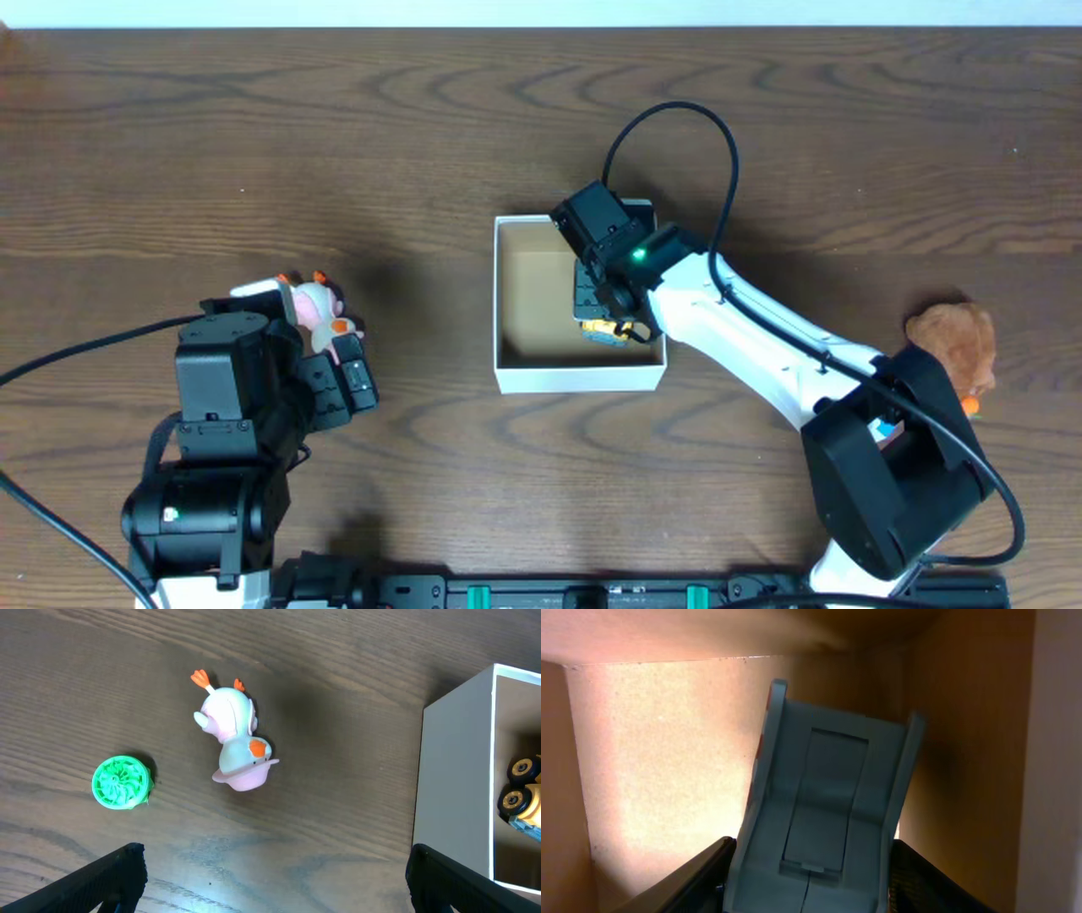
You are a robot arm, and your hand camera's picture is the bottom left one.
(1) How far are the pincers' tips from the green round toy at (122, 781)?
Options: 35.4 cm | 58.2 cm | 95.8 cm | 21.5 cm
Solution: 21.5 cm
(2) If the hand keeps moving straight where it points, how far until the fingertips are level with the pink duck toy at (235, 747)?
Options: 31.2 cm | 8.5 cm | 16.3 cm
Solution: 16.3 cm
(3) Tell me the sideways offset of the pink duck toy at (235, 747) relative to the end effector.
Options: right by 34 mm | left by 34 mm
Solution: left by 34 mm
